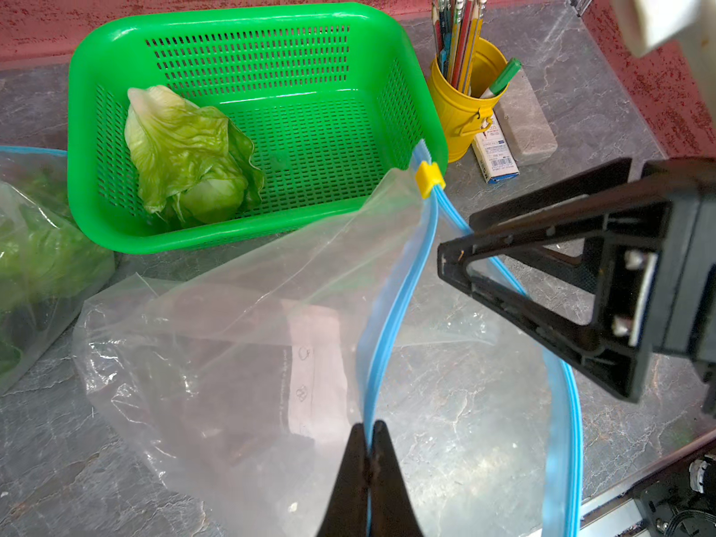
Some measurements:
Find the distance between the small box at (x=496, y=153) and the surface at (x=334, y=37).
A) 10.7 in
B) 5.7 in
A) 10.7 in
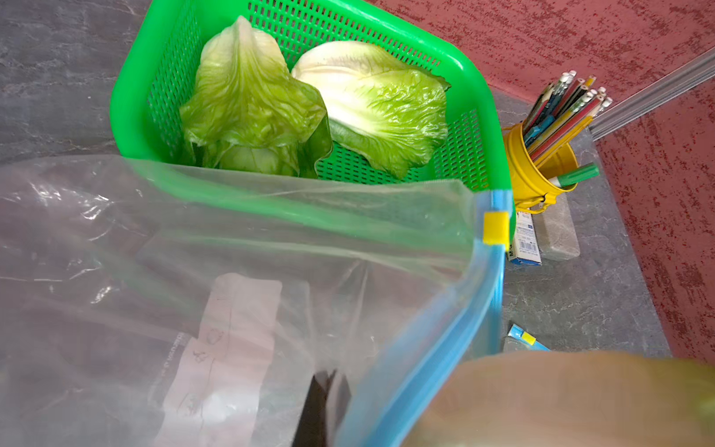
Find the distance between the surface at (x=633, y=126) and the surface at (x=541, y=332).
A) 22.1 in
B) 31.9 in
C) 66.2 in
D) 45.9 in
A) 22.1 in
